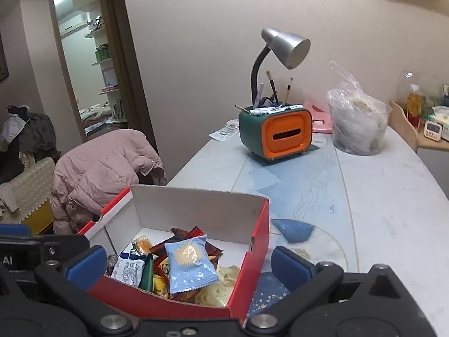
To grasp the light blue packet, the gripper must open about 5.2 cm.
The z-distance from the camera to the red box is 44.6 cm.
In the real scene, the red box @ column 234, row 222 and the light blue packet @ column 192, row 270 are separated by 16.4 cm, point to point.
